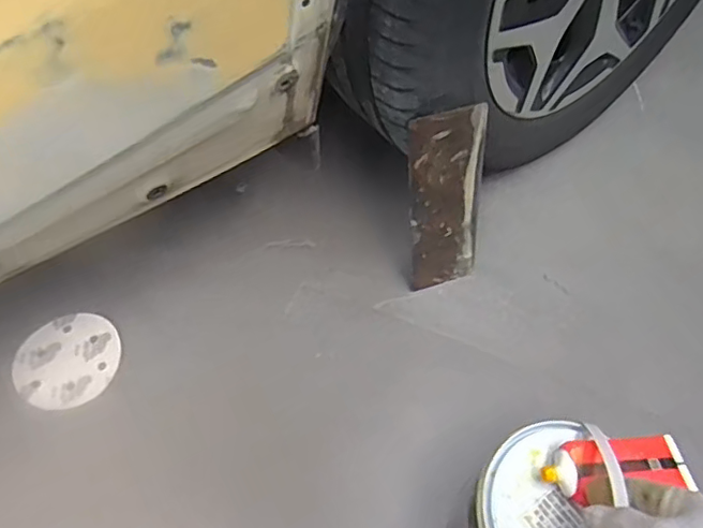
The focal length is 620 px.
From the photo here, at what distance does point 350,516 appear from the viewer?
2.369 ft

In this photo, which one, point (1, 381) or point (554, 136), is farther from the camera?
point (554, 136)

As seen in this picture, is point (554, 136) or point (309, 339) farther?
point (554, 136)

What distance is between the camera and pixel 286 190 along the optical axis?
3.065ft

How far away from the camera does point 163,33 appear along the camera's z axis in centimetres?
36.3

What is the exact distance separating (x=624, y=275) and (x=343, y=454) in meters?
0.446

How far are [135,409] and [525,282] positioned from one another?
52.8 cm

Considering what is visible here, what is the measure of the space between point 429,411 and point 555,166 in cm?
44.5

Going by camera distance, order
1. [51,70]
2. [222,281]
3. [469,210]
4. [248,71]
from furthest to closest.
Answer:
[222,281] > [469,210] > [248,71] > [51,70]

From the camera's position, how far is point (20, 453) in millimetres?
745

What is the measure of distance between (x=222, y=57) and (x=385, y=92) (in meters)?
0.247

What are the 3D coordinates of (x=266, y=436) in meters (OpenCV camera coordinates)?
(-0.100, 0.204, 0.758)

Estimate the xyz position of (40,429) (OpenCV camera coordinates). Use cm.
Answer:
(-35.3, 18.9, 75.2)

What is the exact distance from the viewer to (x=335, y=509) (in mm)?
727

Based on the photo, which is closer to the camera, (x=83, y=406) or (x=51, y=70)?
(x=51, y=70)

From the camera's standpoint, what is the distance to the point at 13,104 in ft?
1.079

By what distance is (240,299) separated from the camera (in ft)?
2.690

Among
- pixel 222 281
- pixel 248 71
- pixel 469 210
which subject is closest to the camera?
pixel 248 71

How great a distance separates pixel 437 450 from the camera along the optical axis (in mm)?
733

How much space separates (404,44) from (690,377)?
22.38 inches

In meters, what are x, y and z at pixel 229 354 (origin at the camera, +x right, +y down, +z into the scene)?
(-0.148, 0.111, 0.784)

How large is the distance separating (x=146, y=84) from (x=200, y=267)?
20.55 inches

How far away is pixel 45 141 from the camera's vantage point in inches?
13.94
